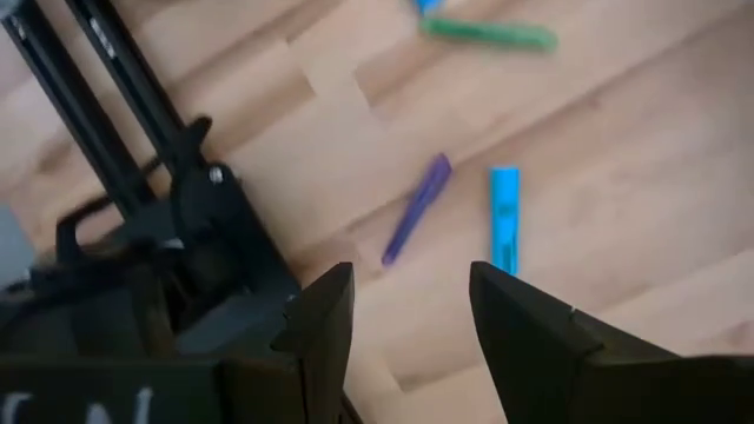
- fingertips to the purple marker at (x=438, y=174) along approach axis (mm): 157
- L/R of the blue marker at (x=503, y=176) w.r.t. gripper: right
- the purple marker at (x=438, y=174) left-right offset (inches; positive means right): 1
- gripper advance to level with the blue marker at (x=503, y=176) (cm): 14
